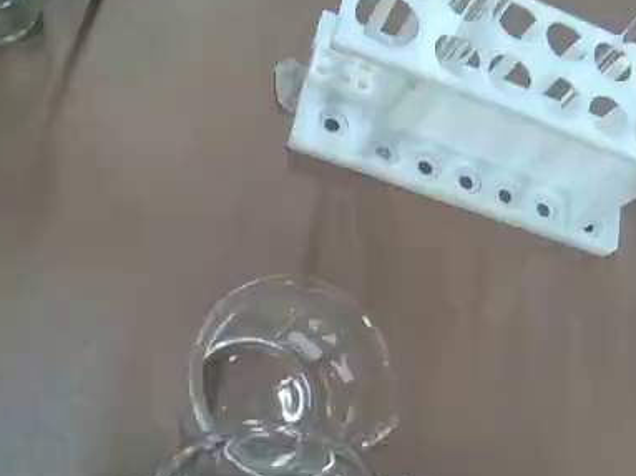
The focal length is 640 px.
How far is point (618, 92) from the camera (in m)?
0.32
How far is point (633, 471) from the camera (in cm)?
38.1
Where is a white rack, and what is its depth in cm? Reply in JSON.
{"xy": [462, 126], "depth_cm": 37.0}
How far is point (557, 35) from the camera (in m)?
0.33
